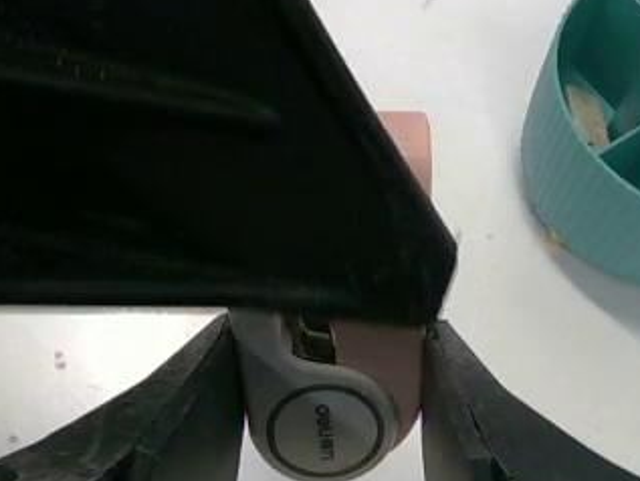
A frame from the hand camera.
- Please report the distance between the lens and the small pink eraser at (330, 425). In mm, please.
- The depth is 140 mm.
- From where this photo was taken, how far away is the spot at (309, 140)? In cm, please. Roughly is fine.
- 10 cm, roughly.
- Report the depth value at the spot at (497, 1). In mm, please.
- About 479 mm from the camera.
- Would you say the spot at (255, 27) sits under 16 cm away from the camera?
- yes
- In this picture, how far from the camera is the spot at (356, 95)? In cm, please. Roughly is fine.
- That's 10 cm.
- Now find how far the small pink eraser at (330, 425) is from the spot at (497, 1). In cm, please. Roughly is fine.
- Around 40 cm.
